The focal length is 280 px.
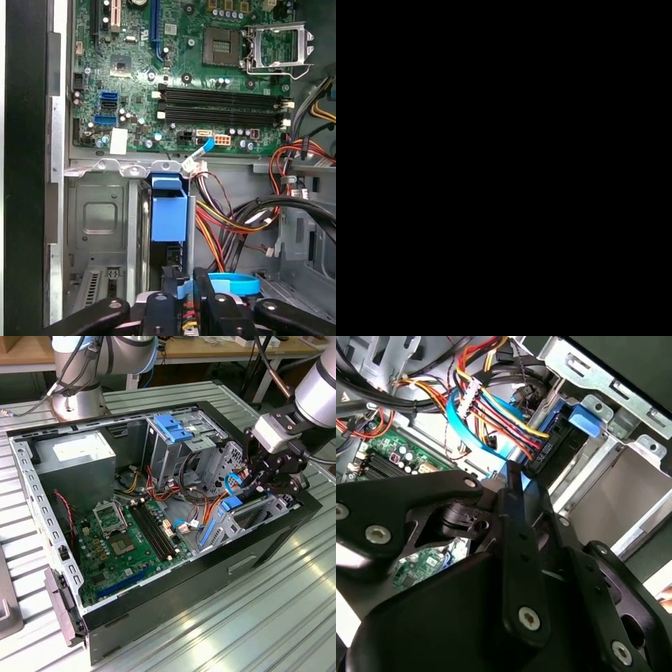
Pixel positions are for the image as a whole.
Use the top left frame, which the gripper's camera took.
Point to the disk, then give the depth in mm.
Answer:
(170, 211), 163 mm

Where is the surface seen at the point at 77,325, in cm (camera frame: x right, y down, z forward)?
(-2.8, 5.0, 8.5)

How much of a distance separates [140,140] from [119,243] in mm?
117

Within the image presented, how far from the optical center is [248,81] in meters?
0.315

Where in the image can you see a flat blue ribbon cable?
(233, 284)

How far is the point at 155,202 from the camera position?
6.34 inches

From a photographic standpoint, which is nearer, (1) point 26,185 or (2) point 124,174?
(1) point 26,185

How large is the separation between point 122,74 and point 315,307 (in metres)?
0.306

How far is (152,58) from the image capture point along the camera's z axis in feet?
0.974

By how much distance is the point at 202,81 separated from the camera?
1.006ft

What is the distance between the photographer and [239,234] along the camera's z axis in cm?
32.8

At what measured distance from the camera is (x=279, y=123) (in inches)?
12.12

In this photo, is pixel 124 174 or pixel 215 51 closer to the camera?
pixel 124 174

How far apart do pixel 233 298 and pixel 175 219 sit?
0.207ft

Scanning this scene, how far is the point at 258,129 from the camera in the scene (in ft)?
1.026

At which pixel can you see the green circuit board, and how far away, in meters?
(180, 70), 0.302 meters

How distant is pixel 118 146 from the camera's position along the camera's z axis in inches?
9.20

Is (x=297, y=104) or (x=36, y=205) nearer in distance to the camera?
(x=36, y=205)

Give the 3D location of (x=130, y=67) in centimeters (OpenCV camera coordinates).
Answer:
(-4.0, -10.7, 29.3)

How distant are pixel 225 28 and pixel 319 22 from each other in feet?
0.320
